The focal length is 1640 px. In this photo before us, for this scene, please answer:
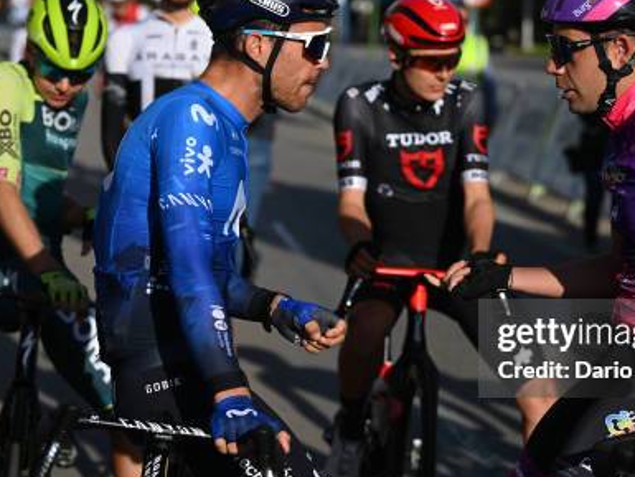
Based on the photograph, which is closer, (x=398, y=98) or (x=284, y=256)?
(x=398, y=98)

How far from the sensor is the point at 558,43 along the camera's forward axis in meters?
4.42

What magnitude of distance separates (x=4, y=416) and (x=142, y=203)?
2.01 meters

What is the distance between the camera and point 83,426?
3800 millimetres

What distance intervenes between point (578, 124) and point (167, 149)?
1367 centimetres

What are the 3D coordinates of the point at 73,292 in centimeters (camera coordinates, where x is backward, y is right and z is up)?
(-553, -82, -18)

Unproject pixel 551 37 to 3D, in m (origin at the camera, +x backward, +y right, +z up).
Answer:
(-4.48, 0.64, 0.55)

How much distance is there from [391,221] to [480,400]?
2794 millimetres

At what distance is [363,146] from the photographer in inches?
268

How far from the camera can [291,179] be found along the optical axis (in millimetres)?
20955

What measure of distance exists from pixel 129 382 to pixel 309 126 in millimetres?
26105

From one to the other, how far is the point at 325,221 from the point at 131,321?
41.7 ft

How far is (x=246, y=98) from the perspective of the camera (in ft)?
14.0

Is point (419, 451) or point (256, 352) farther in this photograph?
point (256, 352)

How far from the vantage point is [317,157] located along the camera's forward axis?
24052mm

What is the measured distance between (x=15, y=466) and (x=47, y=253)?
76 cm

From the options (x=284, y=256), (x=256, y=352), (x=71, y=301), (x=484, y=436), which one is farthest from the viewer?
(x=284, y=256)

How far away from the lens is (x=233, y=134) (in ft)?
13.8

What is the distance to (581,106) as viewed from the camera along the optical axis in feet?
14.5

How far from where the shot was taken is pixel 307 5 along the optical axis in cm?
423

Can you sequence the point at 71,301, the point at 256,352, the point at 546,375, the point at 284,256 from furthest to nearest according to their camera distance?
the point at 284,256 > the point at 256,352 > the point at 546,375 > the point at 71,301

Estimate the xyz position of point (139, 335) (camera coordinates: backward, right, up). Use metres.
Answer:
(-4.30, -0.46, -0.25)

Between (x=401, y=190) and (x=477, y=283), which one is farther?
(x=401, y=190)
